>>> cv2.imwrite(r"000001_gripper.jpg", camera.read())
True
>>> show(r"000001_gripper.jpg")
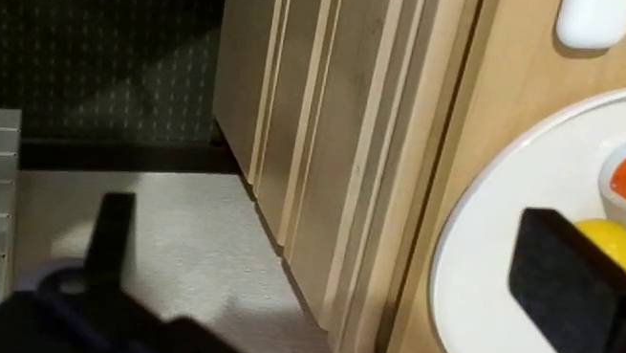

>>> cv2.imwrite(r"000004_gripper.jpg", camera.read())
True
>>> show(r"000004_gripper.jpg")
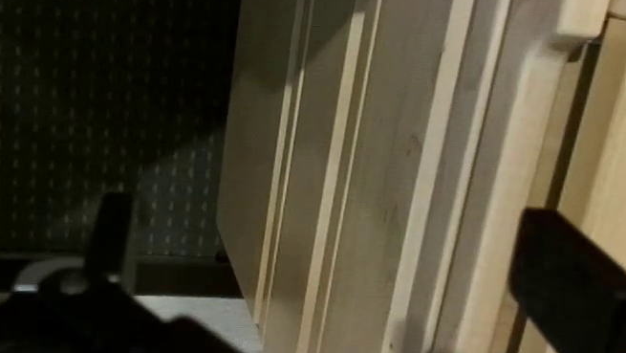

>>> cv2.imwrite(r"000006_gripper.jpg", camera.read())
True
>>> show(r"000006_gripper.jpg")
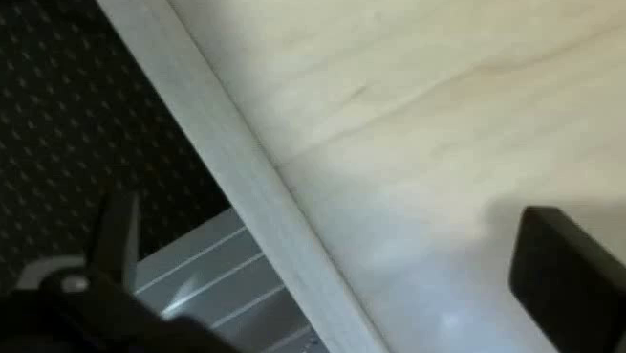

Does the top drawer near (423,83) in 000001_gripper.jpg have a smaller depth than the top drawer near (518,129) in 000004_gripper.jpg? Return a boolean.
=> false
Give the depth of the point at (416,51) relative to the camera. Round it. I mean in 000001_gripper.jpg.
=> approx. 0.51 m
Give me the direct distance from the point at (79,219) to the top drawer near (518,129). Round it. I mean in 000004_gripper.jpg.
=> approx. 0.83 m
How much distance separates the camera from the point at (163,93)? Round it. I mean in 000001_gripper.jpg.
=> approx. 1.20 m
